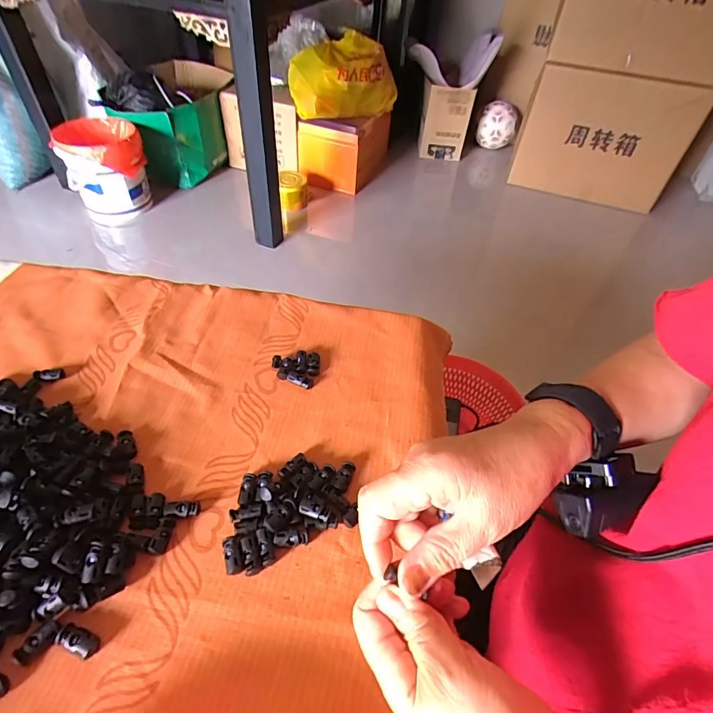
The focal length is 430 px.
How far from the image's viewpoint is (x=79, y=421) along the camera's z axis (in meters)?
0.409

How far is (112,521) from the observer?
0.341 m

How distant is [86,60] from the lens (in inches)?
61.34

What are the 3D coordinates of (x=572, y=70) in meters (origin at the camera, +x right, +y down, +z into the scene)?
(0.868, -1.147, 1.723)

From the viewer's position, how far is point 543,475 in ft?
0.832

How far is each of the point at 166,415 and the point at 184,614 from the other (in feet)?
0.603

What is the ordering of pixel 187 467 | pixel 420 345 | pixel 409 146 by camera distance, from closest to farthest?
pixel 187 467, pixel 420 345, pixel 409 146

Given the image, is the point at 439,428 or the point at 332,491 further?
the point at 439,428

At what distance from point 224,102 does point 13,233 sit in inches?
34.29

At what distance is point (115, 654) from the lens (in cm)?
29.2

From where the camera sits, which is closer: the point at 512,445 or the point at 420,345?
the point at 512,445

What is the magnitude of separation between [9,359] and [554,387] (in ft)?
1.768

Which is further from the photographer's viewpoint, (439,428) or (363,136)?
(363,136)

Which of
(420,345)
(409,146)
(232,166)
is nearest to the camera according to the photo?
(420,345)

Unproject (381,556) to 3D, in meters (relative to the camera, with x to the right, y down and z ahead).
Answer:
(0.015, 0.119, 0.255)

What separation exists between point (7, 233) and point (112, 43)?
3.274 ft

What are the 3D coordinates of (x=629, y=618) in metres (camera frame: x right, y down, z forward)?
(0.167, 0.160, 0.264)

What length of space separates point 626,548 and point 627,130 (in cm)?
207.6

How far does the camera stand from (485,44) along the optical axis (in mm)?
2296

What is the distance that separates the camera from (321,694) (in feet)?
0.919

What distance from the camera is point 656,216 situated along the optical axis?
2031 mm

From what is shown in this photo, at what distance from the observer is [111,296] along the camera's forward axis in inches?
21.03

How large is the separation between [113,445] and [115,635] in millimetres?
151
